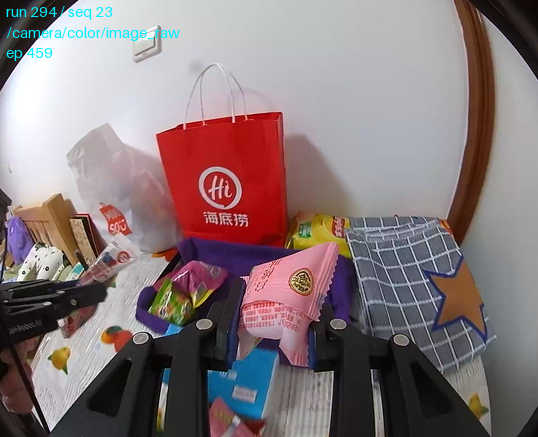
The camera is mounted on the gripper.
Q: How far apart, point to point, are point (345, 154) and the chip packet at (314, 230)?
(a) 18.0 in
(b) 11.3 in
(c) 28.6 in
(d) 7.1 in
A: (d)
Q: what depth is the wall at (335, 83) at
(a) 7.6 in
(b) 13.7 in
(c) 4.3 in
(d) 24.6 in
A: (b)
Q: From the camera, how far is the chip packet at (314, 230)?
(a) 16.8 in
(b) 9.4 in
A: (a)
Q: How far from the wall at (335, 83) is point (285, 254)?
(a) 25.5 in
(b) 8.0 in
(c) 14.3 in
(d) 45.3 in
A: (c)
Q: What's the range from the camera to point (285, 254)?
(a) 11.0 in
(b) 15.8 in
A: (b)
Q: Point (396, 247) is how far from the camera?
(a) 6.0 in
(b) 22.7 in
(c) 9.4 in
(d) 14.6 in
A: (d)
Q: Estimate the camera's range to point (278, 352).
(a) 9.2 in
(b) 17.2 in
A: (a)
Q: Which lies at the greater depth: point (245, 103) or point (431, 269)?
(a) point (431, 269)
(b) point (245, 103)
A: (b)
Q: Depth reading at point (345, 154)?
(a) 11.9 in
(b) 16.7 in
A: (b)
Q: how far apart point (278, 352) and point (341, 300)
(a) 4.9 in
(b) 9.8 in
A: (a)
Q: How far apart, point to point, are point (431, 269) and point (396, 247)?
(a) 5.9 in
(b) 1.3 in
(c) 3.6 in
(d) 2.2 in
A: (c)
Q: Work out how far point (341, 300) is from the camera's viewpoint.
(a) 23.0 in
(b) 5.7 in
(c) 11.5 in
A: (c)
